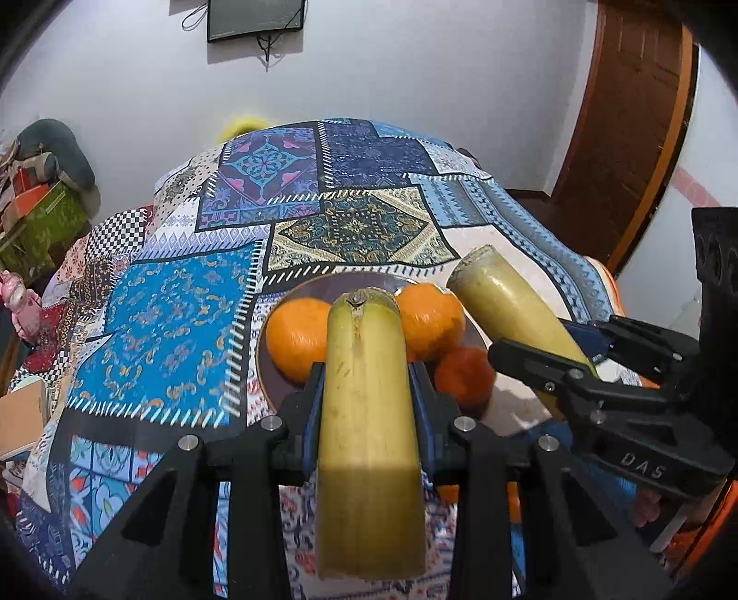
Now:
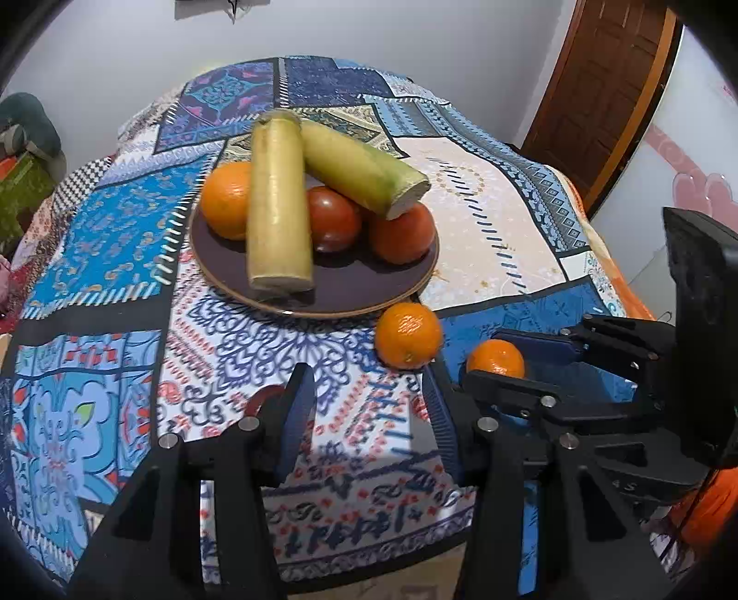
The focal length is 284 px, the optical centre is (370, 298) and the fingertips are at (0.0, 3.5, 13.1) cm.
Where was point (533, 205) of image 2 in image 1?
[577, 313]
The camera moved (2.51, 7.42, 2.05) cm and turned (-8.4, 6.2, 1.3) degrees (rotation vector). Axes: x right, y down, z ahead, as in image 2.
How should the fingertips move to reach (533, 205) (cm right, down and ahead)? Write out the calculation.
Same point in image 1: (577, 313)
Lens distortion: too large to triangulate
Depth by eye ≈ 26.5 cm
Right of the camera ≈ 18.2 cm
Down from the camera ≈ -10.3 cm
Offset = (right, down, depth) - fingertips = (18.2, -10.3, 26.5) - (0.0, 3.5, 13.1) = (18.2, -13.8, 13.4) cm
Between the fingers? no
